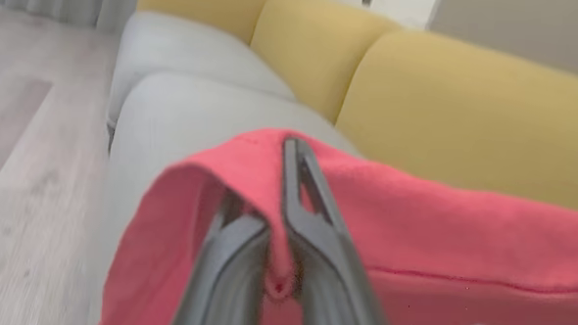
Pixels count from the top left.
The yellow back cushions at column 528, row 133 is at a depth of 0.8 m.
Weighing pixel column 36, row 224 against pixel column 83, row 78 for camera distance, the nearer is pixel column 36, row 224.
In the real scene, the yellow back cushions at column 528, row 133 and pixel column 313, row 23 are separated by 1.1 m, point to point.
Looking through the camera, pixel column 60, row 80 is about 1.9 m away.
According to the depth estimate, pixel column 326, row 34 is 1.7 m from the camera.
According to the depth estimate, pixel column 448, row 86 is 1.1 m from the camera.
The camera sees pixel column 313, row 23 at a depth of 1.8 m.
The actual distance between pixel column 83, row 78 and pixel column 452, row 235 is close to 2.2 m.
